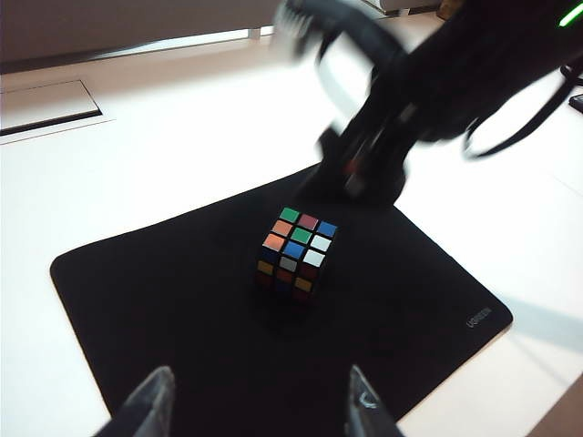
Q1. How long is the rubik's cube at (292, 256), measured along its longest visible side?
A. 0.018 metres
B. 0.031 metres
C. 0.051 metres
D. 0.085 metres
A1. D

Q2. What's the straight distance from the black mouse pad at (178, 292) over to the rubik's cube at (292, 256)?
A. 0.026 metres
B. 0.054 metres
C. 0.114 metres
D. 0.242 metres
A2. C

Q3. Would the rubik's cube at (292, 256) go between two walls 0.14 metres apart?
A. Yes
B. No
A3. A

